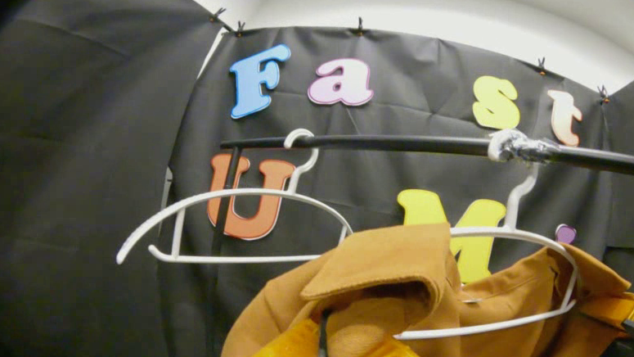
[request] Say the depth of the black upright post at column 221, row 224. Measure in inches. Answer in JSON.
[reply] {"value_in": 15.2}
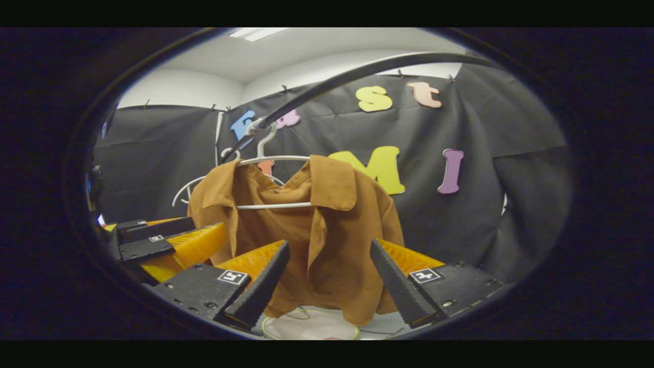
[request] Say the depth of the spot at column 369, row 125. Measure in inches. Answer in JSON.
[reply] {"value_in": 33.3}
